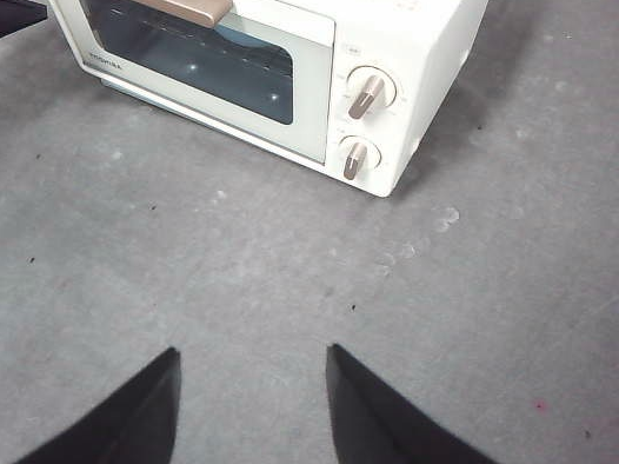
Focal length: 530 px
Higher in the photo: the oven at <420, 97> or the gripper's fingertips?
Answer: the oven at <420, 97>
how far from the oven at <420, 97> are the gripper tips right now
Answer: 0.303m
